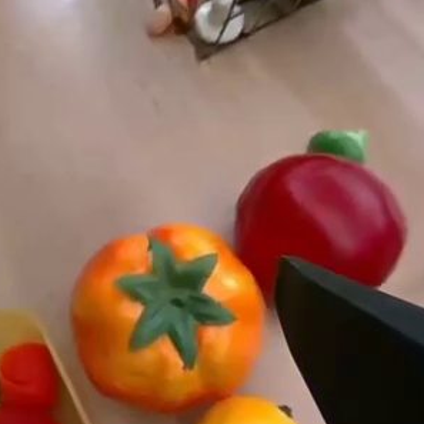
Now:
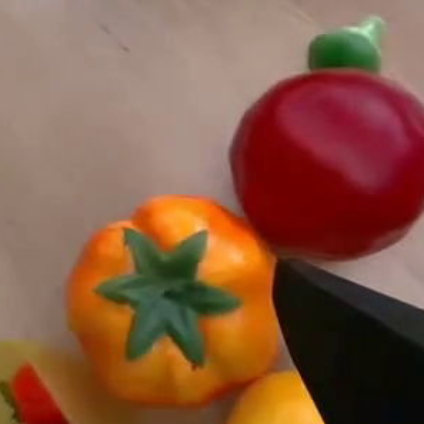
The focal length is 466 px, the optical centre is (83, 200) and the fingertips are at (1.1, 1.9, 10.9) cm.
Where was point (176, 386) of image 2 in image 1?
[166, 382]
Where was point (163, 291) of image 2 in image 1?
[172, 297]
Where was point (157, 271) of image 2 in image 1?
[170, 279]
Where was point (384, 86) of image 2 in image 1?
[369, 176]
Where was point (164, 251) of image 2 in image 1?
[180, 263]
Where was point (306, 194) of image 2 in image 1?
[300, 245]
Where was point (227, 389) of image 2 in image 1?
[204, 397]
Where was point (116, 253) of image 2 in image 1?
[136, 257]
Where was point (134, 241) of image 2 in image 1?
[157, 249]
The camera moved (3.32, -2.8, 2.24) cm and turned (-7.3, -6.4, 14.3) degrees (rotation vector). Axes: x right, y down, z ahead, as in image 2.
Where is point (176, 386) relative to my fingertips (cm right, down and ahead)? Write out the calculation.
Same point in image 1: (166, 382)
Lens distortion: small
With the camera's turn undone = (166, 382) rotated by (7.3, 6.4, -14.3) degrees = (252, 290)
Shift in y = 290 - 386 = -96 px
Pixels from centre = 290 - 200 = 90 px
Depth = (focal length × move down - pixels from centre × move ahead) / shift = (466 × (-2.8) - 90 × 2.24) / (-96) = (-1304.8 - 201.6) / (-96) = -1506.4 / (-96) = 15.7 cm
Right of the camera = (x - centre x) × depth / focal length = (176 - 83) × 15.7 / 466 = 3.1 cm
Down from the camera = (y - centre y) × depth / focal length = (386 - 200) × 15.7 / 466 = 6.3 cm
Offset = (right, down, depth) - fingertips = (3.1, 6.3, 15.7) - (1.1, 1.9, 10.9) = (2.0, 4.4, 4.8) cm
Between the fingers? no
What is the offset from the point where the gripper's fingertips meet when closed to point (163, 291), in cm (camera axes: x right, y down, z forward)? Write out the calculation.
Same point in image 1: (172, 297)
Lens distortion: small
With the camera's turn undone = (172, 297) rotated by (7.3, 6.4, -14.3) degrees = (239, 207)
Shift in y = 207 - 291 = -84 px
Pixels from centre = 207 - 200 = 7 px
Depth = (focal length × move down - pixels from centre × move ahead) / shift = (466 × (-2.8) - 7 × 2.24) / (-84) = (-1304.8 - 15.68) / (-84) = -1320.48 / (-84) = 15.7 cm
Right of the camera = (x - centre x) × depth / focal length = (163 - 83) × 15.7 / 466 = 2.7 cm
Down from the camera = (y - centre y) × depth / focal length = (291 - 200) × 15.7 / 466 = 3.1 cm
Offset = (right, down, depth) - fingertips = (2.7, 3.1, 15.7) - (1.1, 1.9, 10.9) = (1.6, 1.2, 4.8) cm
Between the fingers? no
